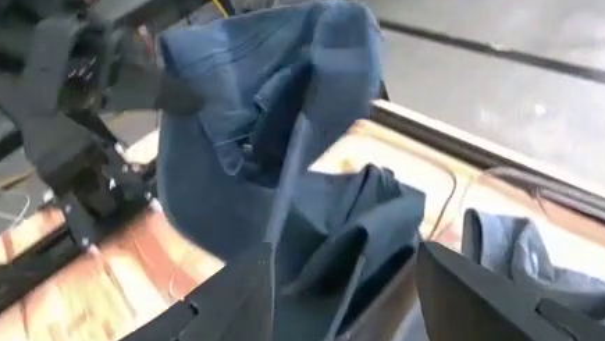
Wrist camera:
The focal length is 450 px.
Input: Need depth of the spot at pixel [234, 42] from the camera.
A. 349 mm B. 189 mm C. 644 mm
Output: A. 349 mm
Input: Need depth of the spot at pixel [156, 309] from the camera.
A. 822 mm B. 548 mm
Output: B. 548 mm
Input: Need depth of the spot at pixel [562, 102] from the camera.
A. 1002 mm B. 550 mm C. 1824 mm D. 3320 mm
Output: C. 1824 mm
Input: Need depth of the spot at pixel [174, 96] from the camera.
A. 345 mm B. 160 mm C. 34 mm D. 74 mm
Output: A. 345 mm
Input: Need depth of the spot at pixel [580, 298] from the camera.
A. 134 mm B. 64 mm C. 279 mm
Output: C. 279 mm
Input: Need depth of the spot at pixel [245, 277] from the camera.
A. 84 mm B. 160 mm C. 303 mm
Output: A. 84 mm
